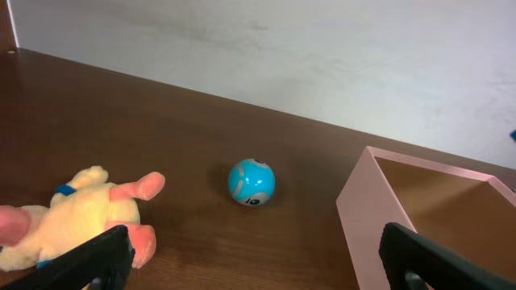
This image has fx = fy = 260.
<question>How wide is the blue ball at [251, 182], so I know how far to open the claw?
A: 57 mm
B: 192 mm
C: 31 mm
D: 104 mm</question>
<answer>A: 57 mm</answer>
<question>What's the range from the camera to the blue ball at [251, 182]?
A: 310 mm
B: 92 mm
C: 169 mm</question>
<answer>A: 310 mm</answer>
